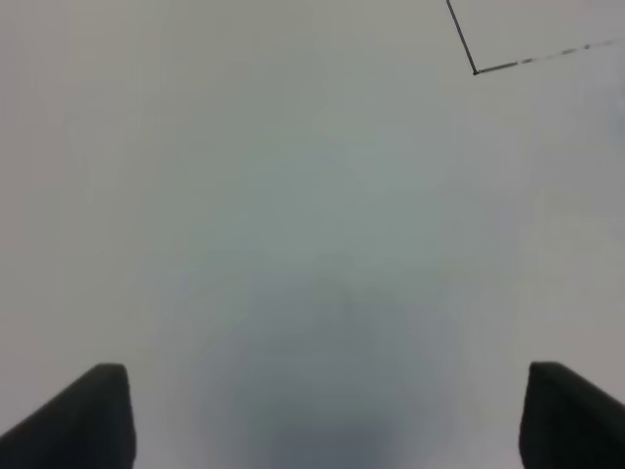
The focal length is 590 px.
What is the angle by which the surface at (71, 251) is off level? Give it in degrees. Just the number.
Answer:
0
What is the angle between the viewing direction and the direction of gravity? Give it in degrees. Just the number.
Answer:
20
